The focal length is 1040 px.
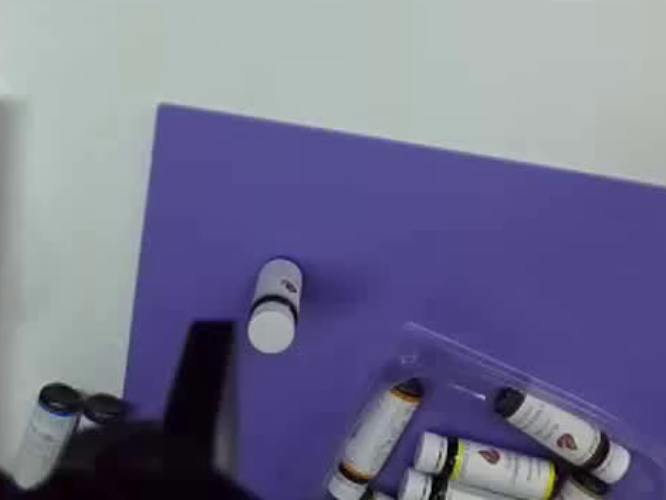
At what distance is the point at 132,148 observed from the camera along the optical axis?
0.542 meters

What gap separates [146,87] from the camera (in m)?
0.531

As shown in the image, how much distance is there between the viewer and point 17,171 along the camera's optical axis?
1.791ft

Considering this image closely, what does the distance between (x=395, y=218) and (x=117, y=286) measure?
0.155 metres

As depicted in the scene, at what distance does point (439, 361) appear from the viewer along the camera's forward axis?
576 millimetres

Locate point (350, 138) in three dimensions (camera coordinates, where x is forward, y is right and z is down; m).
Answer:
(0.537, 0.009, -0.058)

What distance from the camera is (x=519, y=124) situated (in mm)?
536

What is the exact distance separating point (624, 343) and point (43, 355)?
12.63 inches

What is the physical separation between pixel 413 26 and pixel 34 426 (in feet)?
0.971

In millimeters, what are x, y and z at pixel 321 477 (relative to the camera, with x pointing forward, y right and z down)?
(601, -7, 132)

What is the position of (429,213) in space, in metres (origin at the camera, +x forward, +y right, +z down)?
(0.550, 0.051, -0.019)

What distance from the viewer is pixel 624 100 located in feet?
1.746

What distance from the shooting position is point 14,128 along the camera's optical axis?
0.538 metres

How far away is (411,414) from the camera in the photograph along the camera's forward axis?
0.561m

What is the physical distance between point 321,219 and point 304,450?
13.8cm

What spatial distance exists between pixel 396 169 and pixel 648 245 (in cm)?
14.0

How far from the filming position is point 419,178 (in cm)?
54.4
